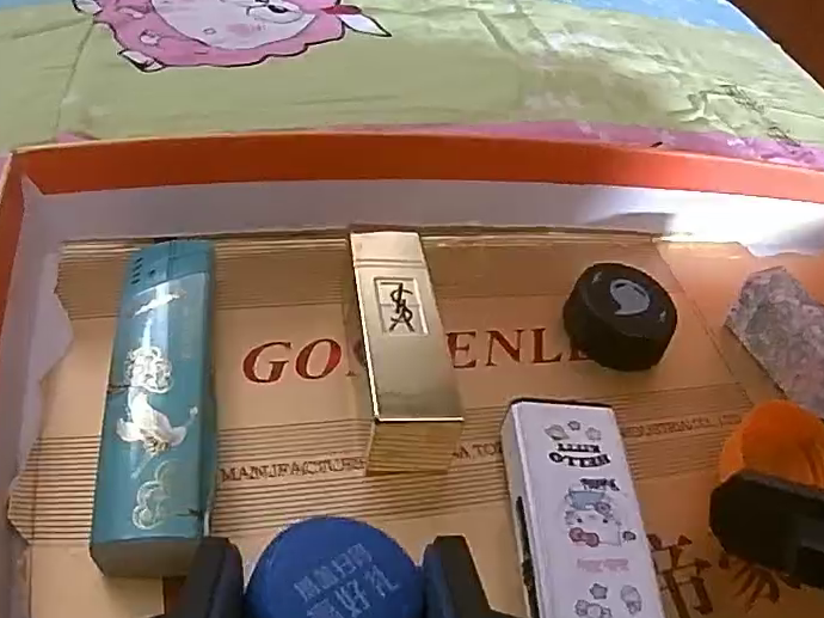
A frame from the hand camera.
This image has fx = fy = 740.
### For someone being photographed and looking back at this camera, is the black cap at (620, 318) on their right or left?
left

### Would turning the camera left swing it toward or away from the black cap at (620, 318)?
away from

